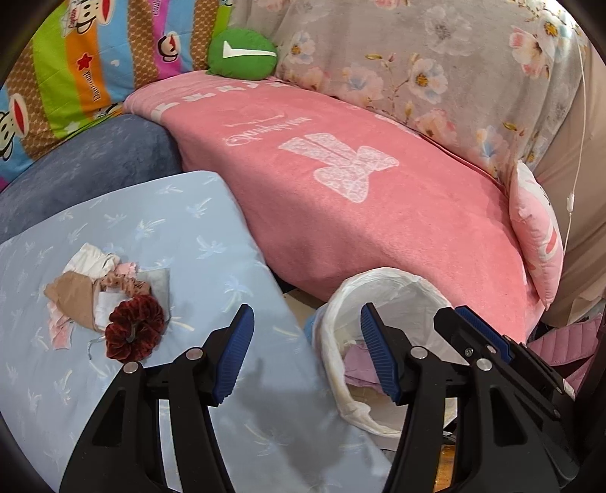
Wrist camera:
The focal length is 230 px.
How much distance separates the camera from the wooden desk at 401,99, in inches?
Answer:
No wooden desk in view.
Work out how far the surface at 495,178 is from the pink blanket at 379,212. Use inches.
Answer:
Around 28.0 inches.
